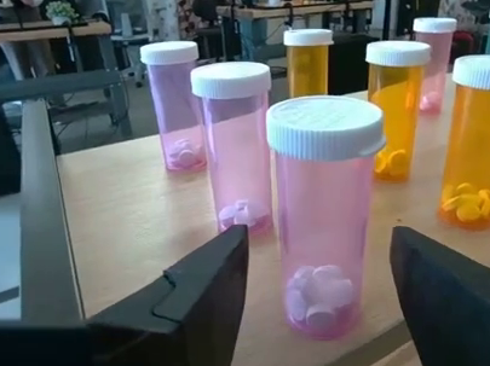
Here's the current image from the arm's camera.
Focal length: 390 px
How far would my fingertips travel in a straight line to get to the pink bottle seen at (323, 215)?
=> I'd put it at 17 millimetres.
